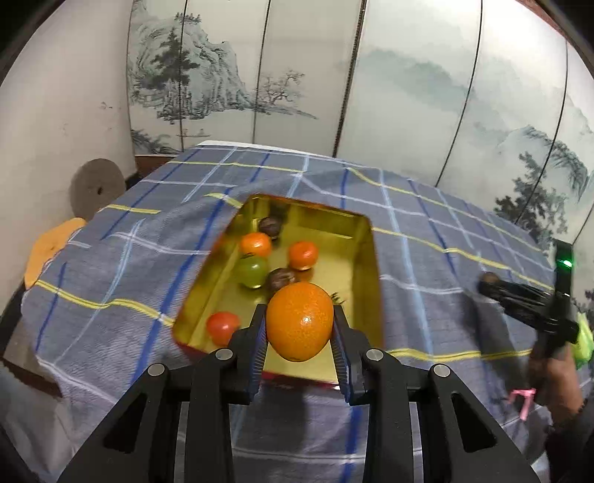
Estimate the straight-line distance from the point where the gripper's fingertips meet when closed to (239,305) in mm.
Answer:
127

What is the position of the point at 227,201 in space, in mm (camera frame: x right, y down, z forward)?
(-109, -78, 337)

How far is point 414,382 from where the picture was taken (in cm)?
6.1

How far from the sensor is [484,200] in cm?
78.4

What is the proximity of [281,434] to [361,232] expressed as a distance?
27.6 centimetres

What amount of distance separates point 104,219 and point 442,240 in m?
0.65

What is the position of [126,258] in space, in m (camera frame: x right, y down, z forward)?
(-0.233, 0.009, 0.246)

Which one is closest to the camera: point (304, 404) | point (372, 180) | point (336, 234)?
point (304, 404)

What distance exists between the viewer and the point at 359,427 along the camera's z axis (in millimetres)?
149

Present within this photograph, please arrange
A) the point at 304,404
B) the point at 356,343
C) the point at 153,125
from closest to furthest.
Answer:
1. the point at 356,343
2. the point at 304,404
3. the point at 153,125

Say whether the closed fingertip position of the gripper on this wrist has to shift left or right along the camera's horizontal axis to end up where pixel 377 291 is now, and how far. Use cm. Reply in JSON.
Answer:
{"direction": "right", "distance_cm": 8.1}

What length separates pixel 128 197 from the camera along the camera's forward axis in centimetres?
36.2

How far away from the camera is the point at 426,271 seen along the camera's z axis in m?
0.31

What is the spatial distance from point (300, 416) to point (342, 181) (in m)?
0.45

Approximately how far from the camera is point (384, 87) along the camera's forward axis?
66.6 cm

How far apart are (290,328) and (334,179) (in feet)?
1.42

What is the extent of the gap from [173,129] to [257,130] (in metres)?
0.58

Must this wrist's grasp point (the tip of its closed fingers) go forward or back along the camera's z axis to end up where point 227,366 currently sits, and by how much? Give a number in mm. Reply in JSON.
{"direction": "back", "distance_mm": 62}

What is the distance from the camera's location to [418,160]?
835 millimetres

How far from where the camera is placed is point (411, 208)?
463mm

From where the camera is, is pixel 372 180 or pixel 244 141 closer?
pixel 372 180

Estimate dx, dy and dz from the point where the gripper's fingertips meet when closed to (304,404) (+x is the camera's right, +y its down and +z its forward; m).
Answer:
(0.007, 0.099, 0.037)

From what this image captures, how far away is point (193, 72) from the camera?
0.87 meters

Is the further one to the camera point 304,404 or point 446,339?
point 446,339

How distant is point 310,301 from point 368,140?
3.040 feet

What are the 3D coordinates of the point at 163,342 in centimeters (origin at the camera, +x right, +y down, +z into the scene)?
(-13.2, 8.9, 18.3)

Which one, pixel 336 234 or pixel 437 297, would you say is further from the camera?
pixel 336 234
